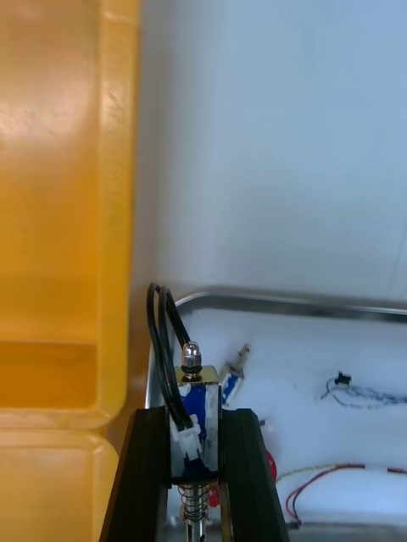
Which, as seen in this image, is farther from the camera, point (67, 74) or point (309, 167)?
point (309, 167)

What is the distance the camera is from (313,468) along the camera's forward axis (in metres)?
0.308

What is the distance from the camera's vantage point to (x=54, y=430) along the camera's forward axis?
19.7 cm

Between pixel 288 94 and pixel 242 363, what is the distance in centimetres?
20.0

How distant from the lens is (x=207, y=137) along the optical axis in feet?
0.720

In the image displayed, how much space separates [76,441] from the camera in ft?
0.661

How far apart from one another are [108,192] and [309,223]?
0.150 m

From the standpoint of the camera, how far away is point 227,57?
0.678 ft

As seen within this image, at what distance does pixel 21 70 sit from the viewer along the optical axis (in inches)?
7.78

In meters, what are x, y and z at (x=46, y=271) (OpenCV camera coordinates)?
(-0.106, 0.006, 0.235)

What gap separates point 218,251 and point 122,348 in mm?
97

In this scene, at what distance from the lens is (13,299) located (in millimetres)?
239

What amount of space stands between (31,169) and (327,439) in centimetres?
32.8

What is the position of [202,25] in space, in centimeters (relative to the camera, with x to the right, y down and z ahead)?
(0.4, -14.4, 20.0)

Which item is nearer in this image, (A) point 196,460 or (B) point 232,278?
(A) point 196,460

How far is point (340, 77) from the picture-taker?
0.216m
